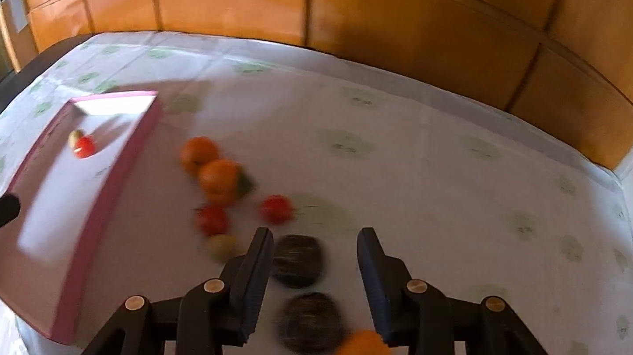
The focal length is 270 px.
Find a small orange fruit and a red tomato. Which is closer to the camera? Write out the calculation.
Small orange fruit: pixel (363, 354), depth ≈ 14.0 cm
Red tomato: pixel (277, 209), depth ≈ 21.9 cm
Compare the depths: 14.0 < 21.9
Answer: small orange fruit
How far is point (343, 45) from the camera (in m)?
0.432
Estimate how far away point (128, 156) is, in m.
0.234
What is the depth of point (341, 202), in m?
0.251
